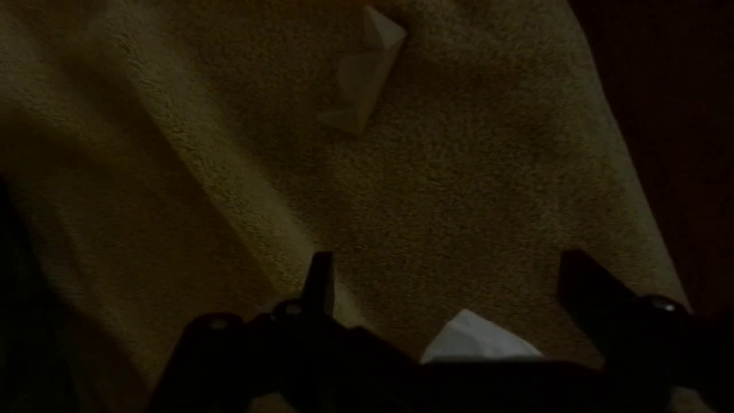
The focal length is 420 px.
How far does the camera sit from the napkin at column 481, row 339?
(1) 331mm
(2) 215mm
(2)
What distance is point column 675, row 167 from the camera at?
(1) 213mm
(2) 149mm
(1)
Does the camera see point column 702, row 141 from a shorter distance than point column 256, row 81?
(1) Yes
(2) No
(1)
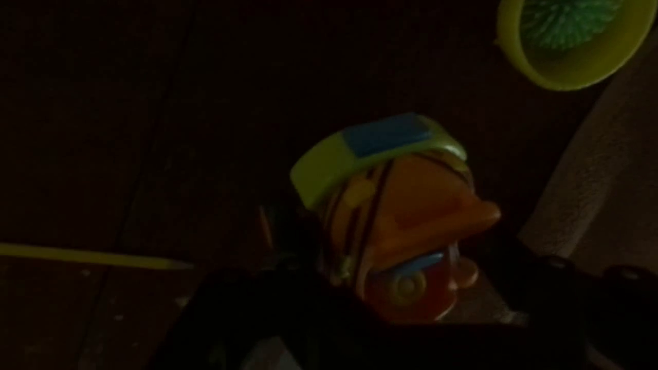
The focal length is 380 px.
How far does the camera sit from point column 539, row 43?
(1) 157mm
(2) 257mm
(1)
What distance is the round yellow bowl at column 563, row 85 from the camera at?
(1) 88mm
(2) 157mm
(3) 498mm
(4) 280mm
(2)
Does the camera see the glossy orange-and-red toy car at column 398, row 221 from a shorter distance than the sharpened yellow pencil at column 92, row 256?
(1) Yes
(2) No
(1)
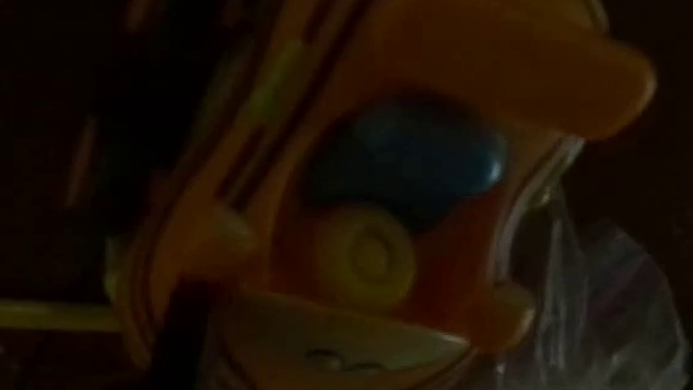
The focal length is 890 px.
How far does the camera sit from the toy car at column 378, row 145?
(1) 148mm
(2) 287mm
(1)
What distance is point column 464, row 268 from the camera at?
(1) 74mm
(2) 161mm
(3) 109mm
(2)
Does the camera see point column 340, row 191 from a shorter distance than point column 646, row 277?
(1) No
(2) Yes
(2)
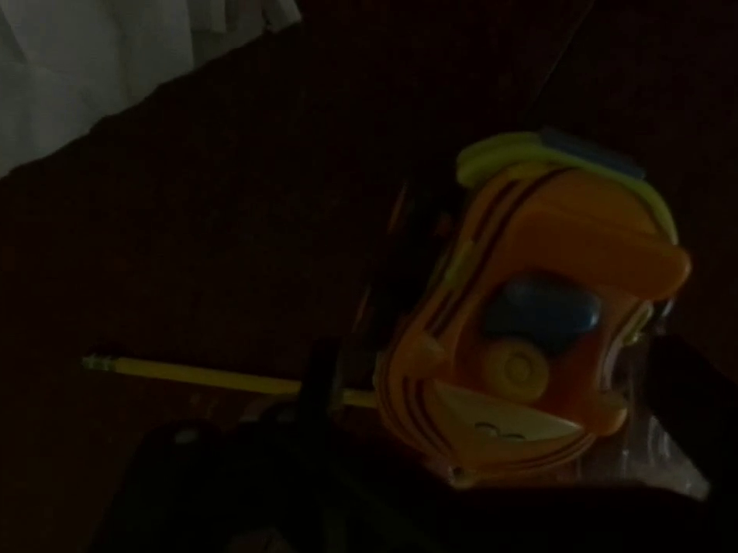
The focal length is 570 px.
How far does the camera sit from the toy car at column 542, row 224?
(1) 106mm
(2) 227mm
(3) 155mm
(3)
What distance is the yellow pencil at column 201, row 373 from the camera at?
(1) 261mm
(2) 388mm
(1)
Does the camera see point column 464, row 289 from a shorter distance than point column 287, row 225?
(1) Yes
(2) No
(1)
